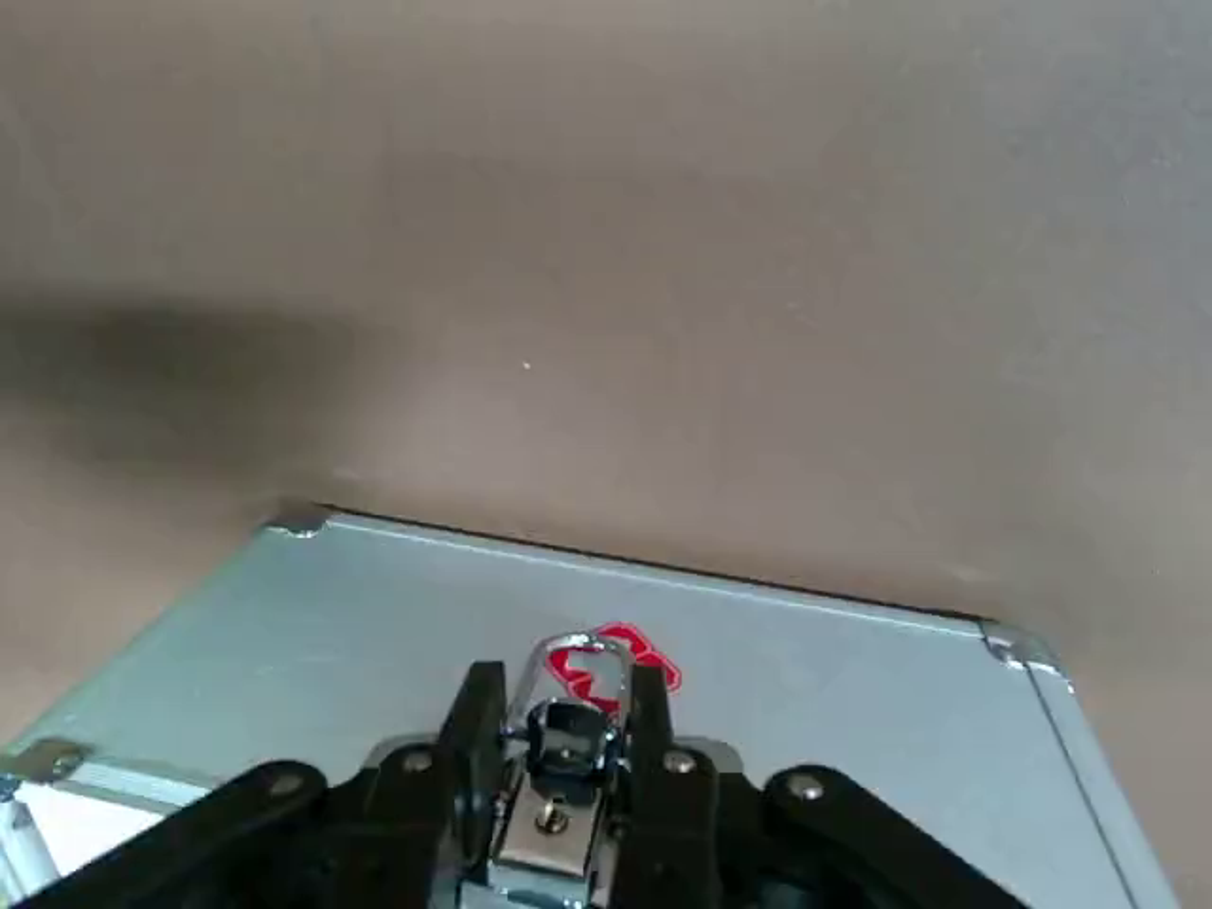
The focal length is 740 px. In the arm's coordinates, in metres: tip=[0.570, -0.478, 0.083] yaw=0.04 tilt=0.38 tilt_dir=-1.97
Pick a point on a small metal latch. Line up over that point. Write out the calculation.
Small metal latch: pixel (557, 748)
Spot straight below the gripper: (570, 703)
Error right in the picture ~ 0.001 m
Error up in the picture ~ 0.003 m
Picture right, in the arm's axes = (cos(yaw), sin(yaw)) = (cos(0.04), sin(0.04)) = (0.999, 0.040)
Picture up, in the arm's axes = (-sin(yaw), cos(yaw)) = (-0.040, 0.999)
Move = error right * picture right + error up * picture up = 0.001 * (0.999, 0.040) + 0.003 * (-0.040, 0.999) = (0.001, 0.003) m
New position = tip + move = (0.570, -0.478) + (0.001, 0.003) = (0.571, -0.475) m
Distance to move = sqrt(0.001**2 + 0.003**2) = 0.003 m
Already lined up (within 0.02 m)? 0.003 < 0.02, so yes
